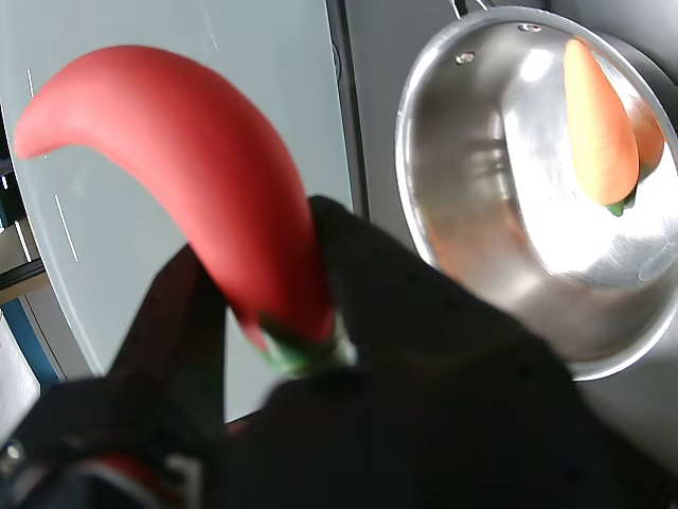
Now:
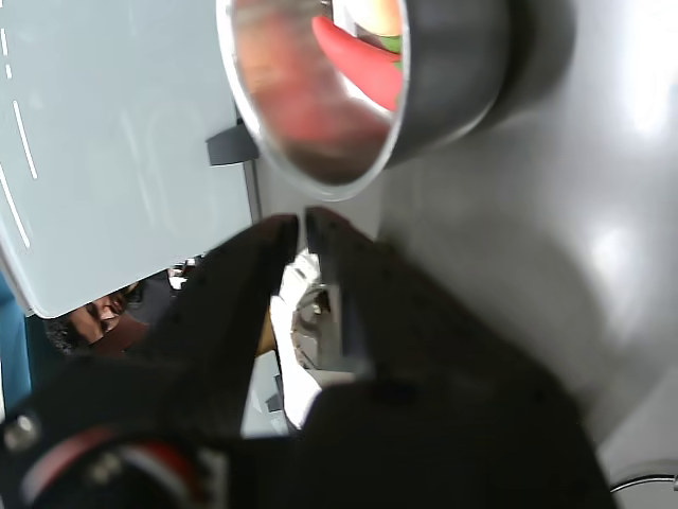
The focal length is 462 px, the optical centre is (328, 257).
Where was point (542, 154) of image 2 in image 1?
out of view
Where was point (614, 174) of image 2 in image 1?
out of view
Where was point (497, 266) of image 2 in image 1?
[657, 401]
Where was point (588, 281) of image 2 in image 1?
out of view
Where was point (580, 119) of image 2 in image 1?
out of view
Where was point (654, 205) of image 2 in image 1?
out of view
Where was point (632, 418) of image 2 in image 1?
out of view
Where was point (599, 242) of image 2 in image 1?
out of view
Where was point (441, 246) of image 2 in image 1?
[605, 386]
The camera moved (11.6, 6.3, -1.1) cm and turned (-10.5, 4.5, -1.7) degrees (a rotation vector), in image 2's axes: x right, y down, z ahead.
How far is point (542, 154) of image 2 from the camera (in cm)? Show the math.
Match in image 1: out of view, so can't triangulate
Depth by eye ≈ 24.2 cm
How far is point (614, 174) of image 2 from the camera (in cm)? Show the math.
Match in image 1: out of view, so can't triangulate
Depth by eye ≈ 20.3 cm
